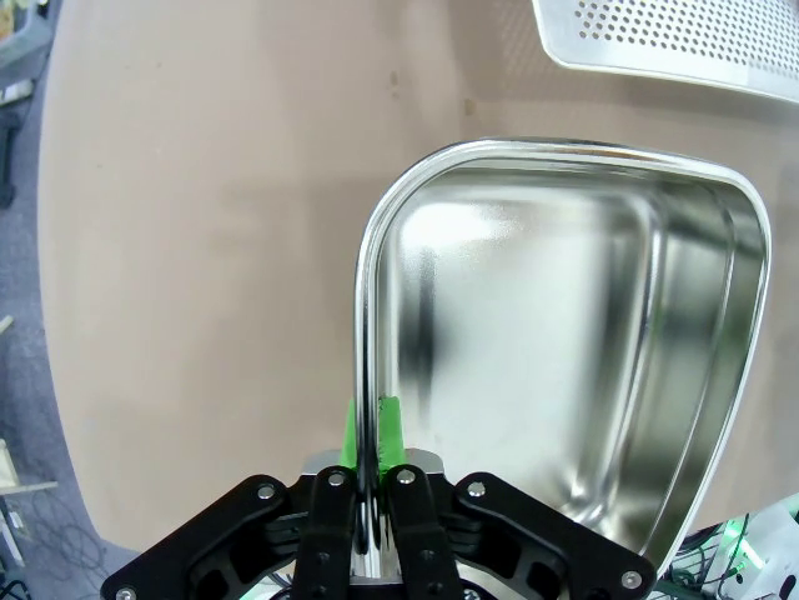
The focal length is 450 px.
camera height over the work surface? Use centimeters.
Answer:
Roughly 32.8 centimetres
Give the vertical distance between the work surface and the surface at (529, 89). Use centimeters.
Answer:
Roughly 0.0 centimetres
